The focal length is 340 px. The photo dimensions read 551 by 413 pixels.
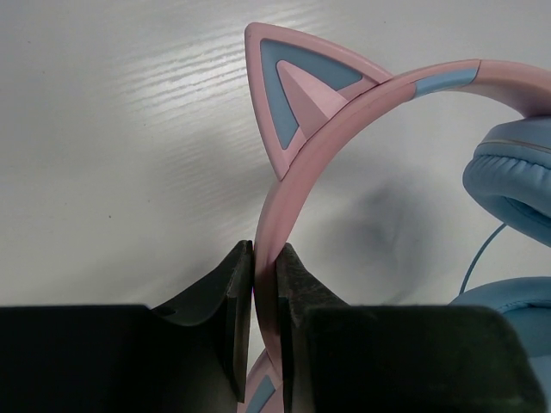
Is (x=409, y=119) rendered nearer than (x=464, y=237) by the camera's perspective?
Yes

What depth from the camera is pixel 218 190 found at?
19.1 cm

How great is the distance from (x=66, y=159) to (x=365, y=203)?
17.4 centimetres

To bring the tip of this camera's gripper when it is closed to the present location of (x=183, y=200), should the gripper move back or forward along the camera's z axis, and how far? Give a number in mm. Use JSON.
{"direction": "forward", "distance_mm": 35}

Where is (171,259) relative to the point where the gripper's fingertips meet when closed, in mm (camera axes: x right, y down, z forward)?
(-53, 10, 36)

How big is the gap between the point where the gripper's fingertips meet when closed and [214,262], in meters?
0.06

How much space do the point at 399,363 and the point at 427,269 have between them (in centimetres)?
23.8

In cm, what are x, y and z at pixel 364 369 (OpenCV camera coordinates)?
(0.8, 1.4, 3.0)

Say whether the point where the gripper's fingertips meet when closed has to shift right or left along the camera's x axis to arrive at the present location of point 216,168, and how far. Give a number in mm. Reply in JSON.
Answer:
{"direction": "left", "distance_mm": 29}

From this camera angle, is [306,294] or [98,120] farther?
[98,120]

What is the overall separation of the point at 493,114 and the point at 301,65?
0.21 m

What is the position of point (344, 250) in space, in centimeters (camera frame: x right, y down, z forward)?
(4.4, 2.6, 22.1)

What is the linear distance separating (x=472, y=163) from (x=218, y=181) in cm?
12.7

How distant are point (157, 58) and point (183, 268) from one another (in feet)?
0.37

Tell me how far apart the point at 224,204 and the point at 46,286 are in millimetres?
98

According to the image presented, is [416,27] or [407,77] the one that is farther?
[416,27]

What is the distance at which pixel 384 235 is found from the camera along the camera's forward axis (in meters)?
0.23

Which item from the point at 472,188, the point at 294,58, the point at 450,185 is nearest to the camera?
the point at 294,58

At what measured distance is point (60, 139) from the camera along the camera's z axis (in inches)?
6.42

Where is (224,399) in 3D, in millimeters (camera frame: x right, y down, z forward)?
(-12, 43, 76)

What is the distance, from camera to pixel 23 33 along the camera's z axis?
6.10 inches

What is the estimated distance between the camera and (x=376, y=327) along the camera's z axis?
3.2 centimetres

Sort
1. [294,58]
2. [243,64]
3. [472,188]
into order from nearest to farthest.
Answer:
[294,58], [472,188], [243,64]

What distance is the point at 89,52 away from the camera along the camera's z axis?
16.4cm

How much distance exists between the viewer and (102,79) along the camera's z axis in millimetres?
167

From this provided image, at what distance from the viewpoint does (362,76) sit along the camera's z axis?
118mm

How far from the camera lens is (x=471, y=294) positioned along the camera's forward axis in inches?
6.45
